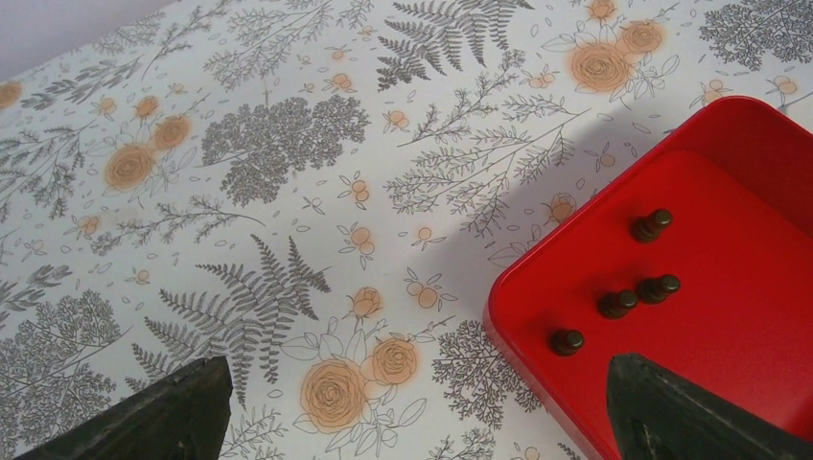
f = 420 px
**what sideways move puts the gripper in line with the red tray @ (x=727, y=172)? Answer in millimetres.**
The side offset from the fingertips to the red tray @ (x=727, y=172) works out to 197 millimetres to the right.

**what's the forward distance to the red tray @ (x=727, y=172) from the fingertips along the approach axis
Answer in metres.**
The forward offset of the red tray @ (x=727, y=172) from the gripper's fingertips along the approach axis is 0.180 metres.

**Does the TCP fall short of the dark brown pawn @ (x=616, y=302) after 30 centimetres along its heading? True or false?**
false

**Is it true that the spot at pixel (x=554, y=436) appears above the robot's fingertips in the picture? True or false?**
False.

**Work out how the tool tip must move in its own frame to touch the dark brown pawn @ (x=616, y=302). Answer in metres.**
The hand-frame displacement from the fingertips to the dark brown pawn @ (x=616, y=302) is 0.109 metres to the right, 0.058 metres down and 0.115 metres forward.

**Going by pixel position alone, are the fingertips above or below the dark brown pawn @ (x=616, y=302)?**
The fingertips appear below the dark brown pawn @ (x=616, y=302) in the picture.

